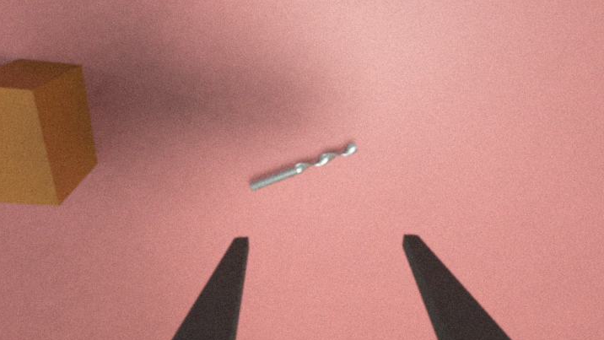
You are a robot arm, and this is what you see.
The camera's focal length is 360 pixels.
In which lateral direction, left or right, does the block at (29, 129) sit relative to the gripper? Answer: left
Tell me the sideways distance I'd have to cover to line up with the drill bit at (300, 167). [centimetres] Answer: left 0.6 centimetres
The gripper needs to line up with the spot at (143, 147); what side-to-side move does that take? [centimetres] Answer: left 9.4 centimetres
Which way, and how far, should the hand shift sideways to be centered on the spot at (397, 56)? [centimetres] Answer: right 4.3 centimetres
